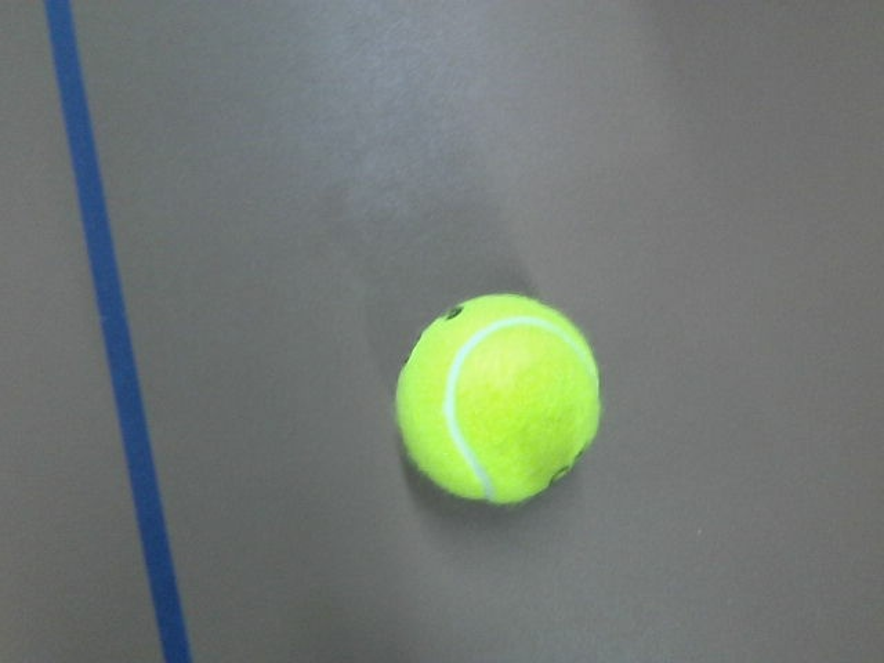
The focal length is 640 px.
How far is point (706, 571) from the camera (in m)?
0.251
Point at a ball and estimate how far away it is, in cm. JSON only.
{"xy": [499, 406], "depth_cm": 19.0}
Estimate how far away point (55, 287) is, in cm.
24.5
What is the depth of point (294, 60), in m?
0.256
